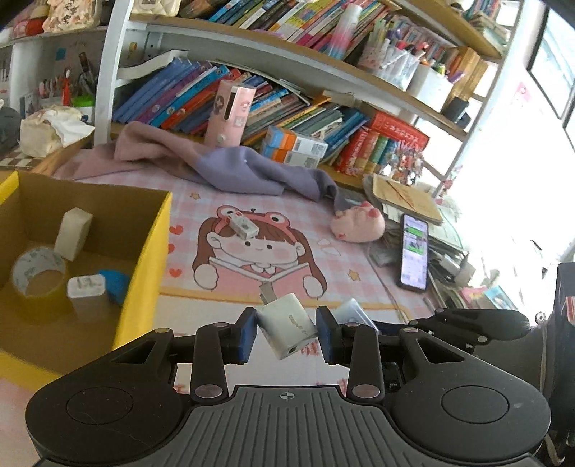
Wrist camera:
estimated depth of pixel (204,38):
56 cm.
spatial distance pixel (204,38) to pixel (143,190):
61 cm.
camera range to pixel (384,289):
46 cm.
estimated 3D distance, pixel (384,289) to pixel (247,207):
30 cm.
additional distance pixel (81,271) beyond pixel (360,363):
19 cm.
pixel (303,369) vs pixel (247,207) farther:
Pixel (247,207).
